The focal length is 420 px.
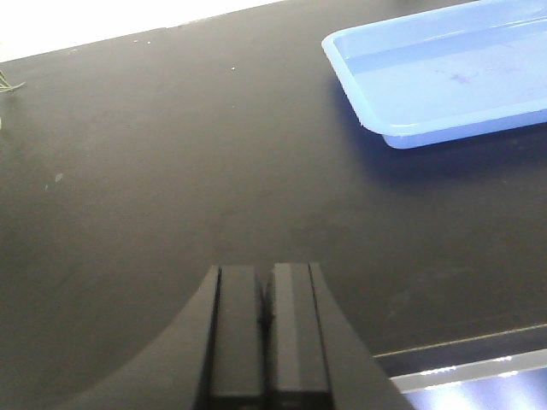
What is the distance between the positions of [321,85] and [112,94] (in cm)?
30.1

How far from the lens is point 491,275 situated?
0.255 m

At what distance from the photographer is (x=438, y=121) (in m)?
0.335

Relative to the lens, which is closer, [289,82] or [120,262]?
[120,262]

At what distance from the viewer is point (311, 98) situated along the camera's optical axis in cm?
47.2

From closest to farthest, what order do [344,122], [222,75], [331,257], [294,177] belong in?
[331,257] < [294,177] < [344,122] < [222,75]

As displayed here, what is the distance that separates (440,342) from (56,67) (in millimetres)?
739

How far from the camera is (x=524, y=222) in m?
0.280

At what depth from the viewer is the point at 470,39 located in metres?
0.504

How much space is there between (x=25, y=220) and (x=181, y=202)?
152 millimetres

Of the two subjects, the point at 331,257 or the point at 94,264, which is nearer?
the point at 331,257

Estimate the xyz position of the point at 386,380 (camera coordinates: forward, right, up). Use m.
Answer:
(0.071, 0.020, -0.032)

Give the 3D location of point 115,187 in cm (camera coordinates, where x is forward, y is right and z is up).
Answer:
(40.7, -14.3, -0.2)

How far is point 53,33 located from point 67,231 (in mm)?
599

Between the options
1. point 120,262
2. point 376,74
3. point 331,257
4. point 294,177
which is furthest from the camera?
point 376,74

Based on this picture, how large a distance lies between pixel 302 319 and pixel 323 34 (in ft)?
1.947

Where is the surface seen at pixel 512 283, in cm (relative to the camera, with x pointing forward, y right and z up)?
(24.8, 14.5, -5.7)

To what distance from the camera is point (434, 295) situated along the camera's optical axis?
25.2 centimetres

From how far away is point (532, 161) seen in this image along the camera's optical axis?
1.061 ft

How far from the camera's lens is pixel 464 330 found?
0.758ft

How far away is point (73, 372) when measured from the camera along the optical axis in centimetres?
25.6

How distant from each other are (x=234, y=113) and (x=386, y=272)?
276 mm

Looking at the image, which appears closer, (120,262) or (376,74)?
(120,262)
